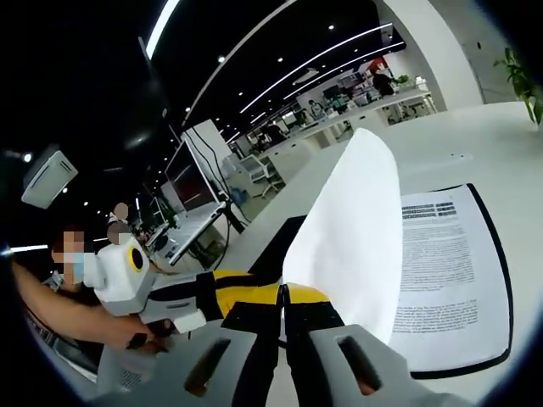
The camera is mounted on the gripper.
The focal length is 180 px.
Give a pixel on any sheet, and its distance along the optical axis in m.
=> (356, 238), 0.15 metres
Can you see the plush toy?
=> no
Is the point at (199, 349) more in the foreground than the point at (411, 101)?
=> yes
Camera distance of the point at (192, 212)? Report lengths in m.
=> 0.70
